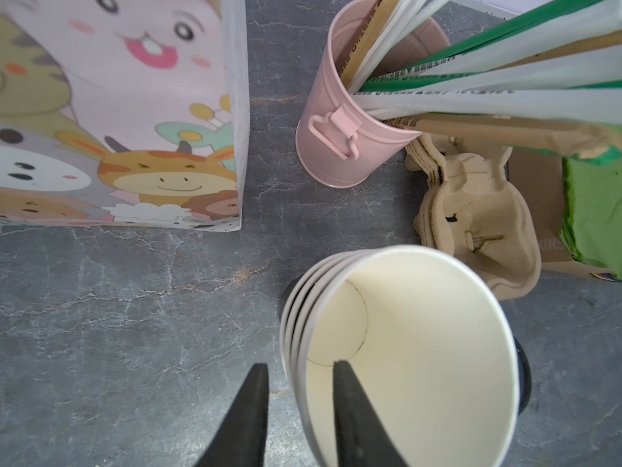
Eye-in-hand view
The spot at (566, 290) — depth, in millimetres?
Looks like 337 millimeters.
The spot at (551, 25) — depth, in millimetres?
Looks like 130 millimeters.
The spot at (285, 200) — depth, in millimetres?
Looks like 262 millimeters.
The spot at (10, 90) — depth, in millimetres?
Looks like 60 millimeters.
